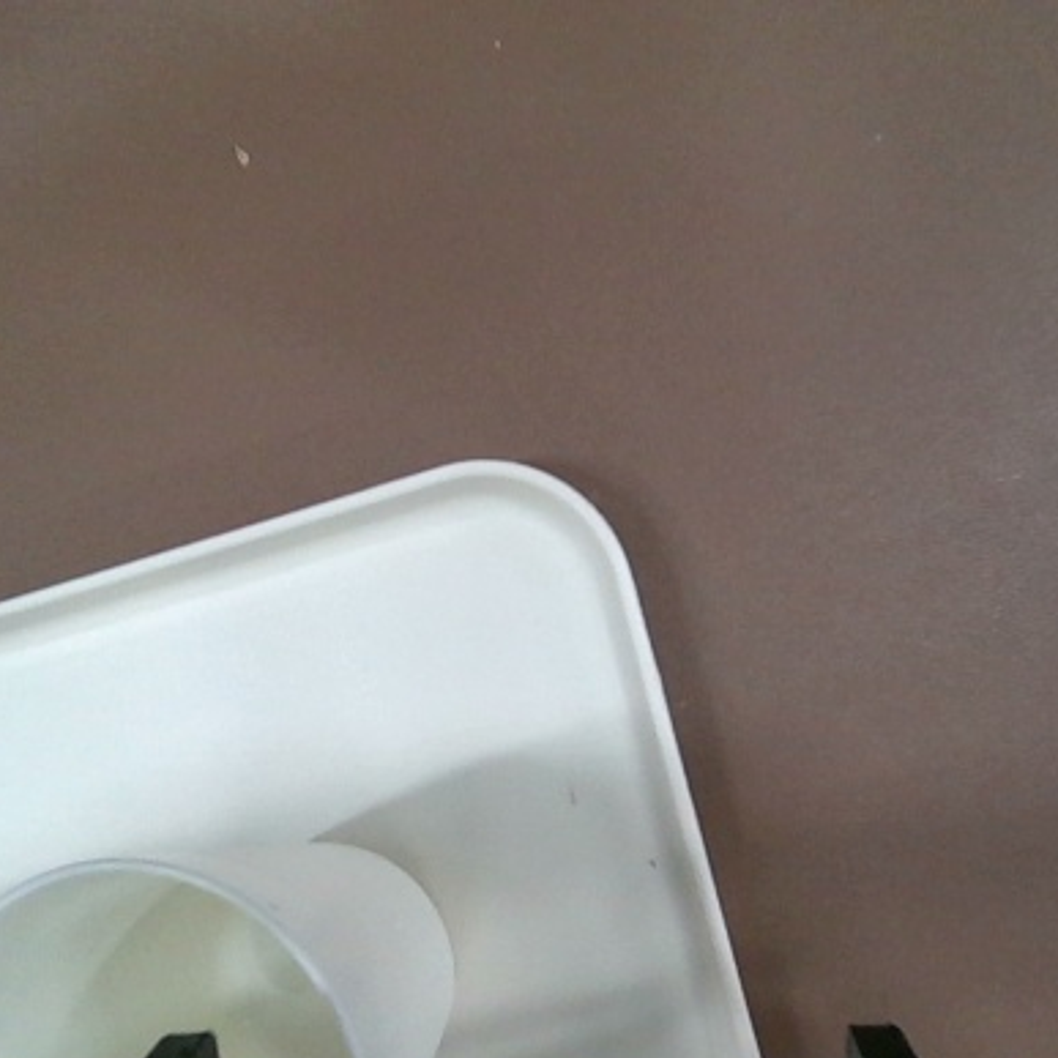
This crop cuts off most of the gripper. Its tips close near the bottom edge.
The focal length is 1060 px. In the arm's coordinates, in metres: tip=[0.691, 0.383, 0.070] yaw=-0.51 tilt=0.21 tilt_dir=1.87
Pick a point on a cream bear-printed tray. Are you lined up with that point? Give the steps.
Cream bear-printed tray: pixel (405, 671)
Going straight down, the gripper lands at: (598, 942)
Error right in the picture ≈ -0.043 m
Error up in the picture ≈ 0.060 m
Picture right, in the arm's axes = (cos(yaw), sin(yaw)) = (cos(-0.51), sin(-0.51)) = (0.873, -0.488)
Picture up, in the arm's axes = (-sin(yaw), cos(yaw)) = (0.488, 0.873)
Move = error right × picture right + error up × picture up = -0.043 × (0.873, -0.488) + 0.060 × (0.488, 0.873) = (-0.008, 0.073) m
New position = tip + move = (0.691, 0.383) + (-0.008, 0.073) = (0.683, 0.456) m
Length of the move = √((-0.008)² + 0.073²) = 0.073 m
Lined up (within 0.02 m)? 0.073 ≥ 0.02, so no
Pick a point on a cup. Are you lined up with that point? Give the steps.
Cup: pixel (307, 955)
Going straight down, the gripper lands at: (598, 942)
Error right in the picture ≈ -0.029 m
Error up in the picture ≈ 0.017 m
Picture right, in the arm's axes = (cos(yaw), sin(yaw)) = (cos(-0.51), sin(-0.51)) = (0.873, -0.488)
Picture up, in the arm's axes = (-sin(yaw), cos(yaw)) = (0.488, 0.873)
Move = error right × picture right + error up × picture up = -0.029 × (0.873, -0.488) + 0.017 × (0.488, 0.873) = (-0.017, 0.029) m
New position = tip + move = (0.691, 0.383) + (-0.017, 0.029) = (0.674, 0.412) m
Length of the move = √((-0.017)² + 0.029²) = 0.034 m
Lined up (within 0.02 m)? 0.034 ≥ 0.02, so no
